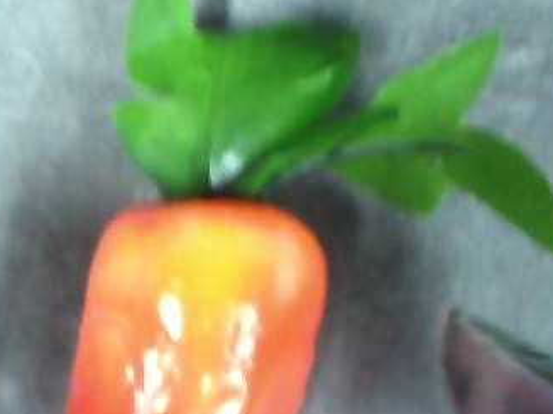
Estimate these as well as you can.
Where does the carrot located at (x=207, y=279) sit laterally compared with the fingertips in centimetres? right: 0.4 cm
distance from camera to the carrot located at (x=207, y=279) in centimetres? approximately 11.5 cm
